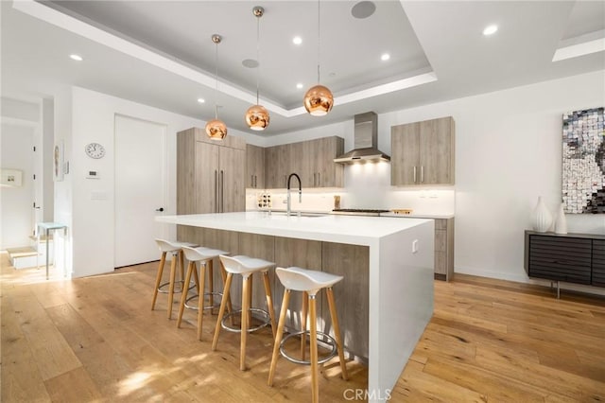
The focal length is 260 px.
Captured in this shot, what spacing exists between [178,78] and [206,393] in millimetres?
3460

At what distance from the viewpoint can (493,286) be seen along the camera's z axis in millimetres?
3449

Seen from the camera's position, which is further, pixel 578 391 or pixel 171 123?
pixel 171 123

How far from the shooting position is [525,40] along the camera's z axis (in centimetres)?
252

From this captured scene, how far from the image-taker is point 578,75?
3303mm

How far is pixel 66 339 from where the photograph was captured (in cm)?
210

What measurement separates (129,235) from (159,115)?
214 centimetres

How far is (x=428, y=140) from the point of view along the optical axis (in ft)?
13.2

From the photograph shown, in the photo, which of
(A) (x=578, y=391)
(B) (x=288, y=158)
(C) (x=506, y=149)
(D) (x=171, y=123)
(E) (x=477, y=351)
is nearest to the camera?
(A) (x=578, y=391)

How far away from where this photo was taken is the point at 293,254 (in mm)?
2088

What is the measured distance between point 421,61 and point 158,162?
455 centimetres

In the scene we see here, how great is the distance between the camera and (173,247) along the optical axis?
2494mm

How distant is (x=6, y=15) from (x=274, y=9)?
233 centimetres

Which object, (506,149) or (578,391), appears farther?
(506,149)

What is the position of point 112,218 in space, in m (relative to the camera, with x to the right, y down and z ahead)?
(-2.96, 0.26, 4.06)

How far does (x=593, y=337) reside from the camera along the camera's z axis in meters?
2.15

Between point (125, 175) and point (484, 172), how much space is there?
5697mm

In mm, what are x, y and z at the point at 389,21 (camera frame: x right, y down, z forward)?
(906, -1866, 2703)

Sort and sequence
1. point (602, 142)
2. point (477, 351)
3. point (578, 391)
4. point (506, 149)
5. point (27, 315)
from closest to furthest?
point (578, 391)
point (477, 351)
point (27, 315)
point (602, 142)
point (506, 149)

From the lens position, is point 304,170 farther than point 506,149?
Yes

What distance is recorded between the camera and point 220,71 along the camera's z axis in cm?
384

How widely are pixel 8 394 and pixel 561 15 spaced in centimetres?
470

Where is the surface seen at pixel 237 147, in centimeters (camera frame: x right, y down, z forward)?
(-129, -108, 519)
